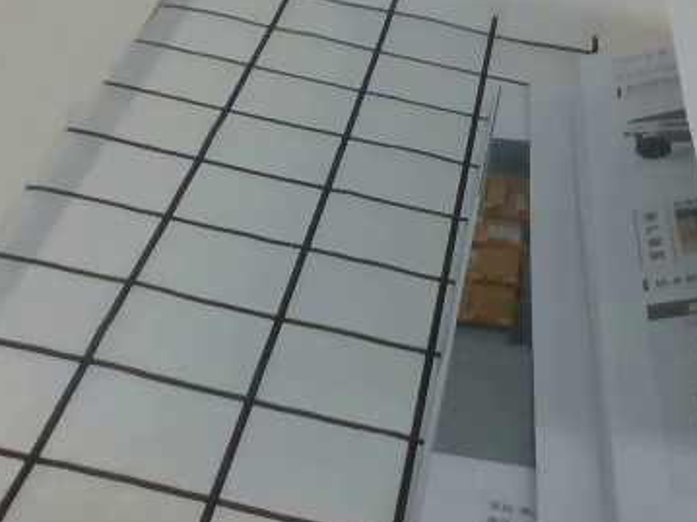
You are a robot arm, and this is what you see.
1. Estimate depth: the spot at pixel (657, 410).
11.7 inches
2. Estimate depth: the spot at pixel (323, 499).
11.0 inches
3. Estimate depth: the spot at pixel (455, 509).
11.0 inches
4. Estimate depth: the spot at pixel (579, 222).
14.8 inches
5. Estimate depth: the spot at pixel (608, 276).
13.6 inches
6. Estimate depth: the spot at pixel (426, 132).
17.1 inches
